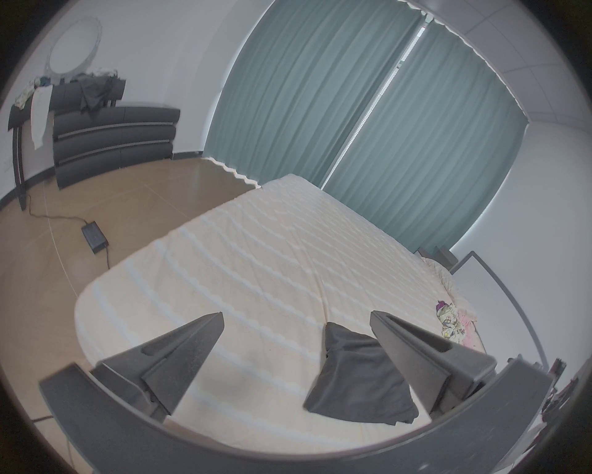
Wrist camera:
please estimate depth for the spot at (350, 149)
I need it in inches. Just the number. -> 54.9
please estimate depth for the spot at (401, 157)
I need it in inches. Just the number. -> 51.1
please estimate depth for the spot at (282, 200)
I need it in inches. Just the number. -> 30.5
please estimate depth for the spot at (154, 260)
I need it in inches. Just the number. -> 9.7
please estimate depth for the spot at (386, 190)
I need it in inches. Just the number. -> 58.8
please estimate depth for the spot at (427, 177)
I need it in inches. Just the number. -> 51.2
